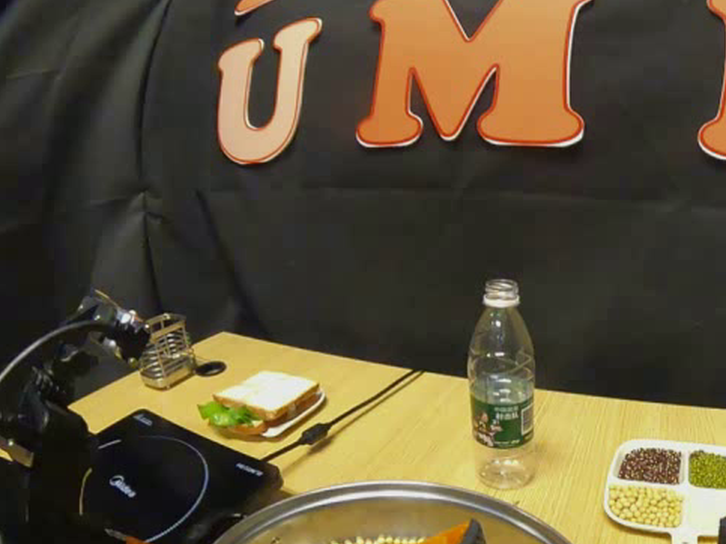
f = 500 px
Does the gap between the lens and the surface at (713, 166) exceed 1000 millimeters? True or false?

false

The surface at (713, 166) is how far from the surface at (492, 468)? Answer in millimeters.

I'd say 491 millimeters.

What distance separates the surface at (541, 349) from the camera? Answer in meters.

0.68 meters or so.

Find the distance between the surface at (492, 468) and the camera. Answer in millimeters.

It's roughly 419 millimeters from the lens.

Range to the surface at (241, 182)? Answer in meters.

I'd say 0.93 meters.

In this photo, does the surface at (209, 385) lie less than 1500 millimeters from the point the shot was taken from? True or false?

true

